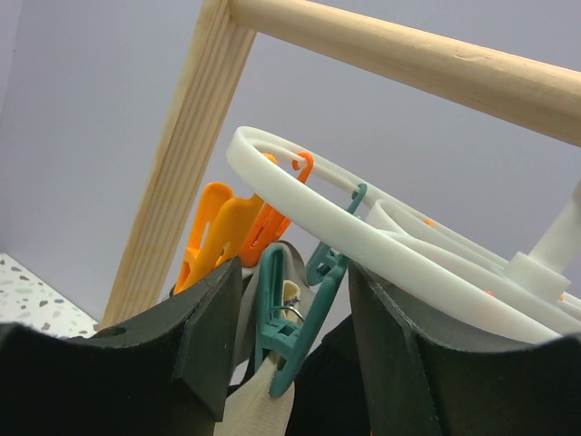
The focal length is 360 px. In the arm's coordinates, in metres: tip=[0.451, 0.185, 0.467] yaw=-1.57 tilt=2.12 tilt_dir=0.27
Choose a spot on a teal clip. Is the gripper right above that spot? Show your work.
Teal clip: at (283, 336)
Going straight down, the gripper lands at: (284, 287)
Gap right in the picture ≈ 0.005 m
Gap up in the picture ≈ -0.018 m
Picture right, in the arm's axes = (cos(yaw), sin(yaw)) = (cos(-1.57), sin(-1.57)) = (0.001, -1.000)
Picture up, in the arm's axes = (-sin(yaw), cos(yaw)) = (1.000, 0.001)
Move = gap right × picture right + gap up × picture up = 0.005 × (0.001, -1.000) + (-0.018) × (1.000, 0.001) = (-0.018, -0.005) m
Target = tip + move = (0.451, 0.185) + (-0.018, -0.005) = (0.433, 0.180) m
Distance to move = √((-0.018)² + (-0.005)²) = 0.019 m
Lined up (within 0.02 m)? 0.019 < 0.02, so yes
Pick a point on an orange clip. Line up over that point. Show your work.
Orange clip: at (270, 224)
Going straight down, the gripper lands at: (284, 287)
Gap right in the picture ≈ -0.015 m
Gap up in the picture ≈ 0.012 m
Picture right, in the arm's axes = (cos(yaw), sin(yaw)) = (cos(-1.57), sin(-1.57)) = (0.001, -1.000)
Picture up, in the arm's axes = (-sin(yaw), cos(yaw)) = (1.000, 0.001)
Move = gap right × picture right + gap up × picture up = -0.015 × (0.001, -1.000) + 0.012 × (1.000, 0.001) = (0.012, 0.015) m
Target = tip + move = (0.451, 0.185) + (0.012, 0.015) = (0.463, 0.200) m
Distance to move = √(0.012² + 0.015²) = 0.019 m
Lined up before moving (within 0.02 m)? 0.019 < 0.02, so yes
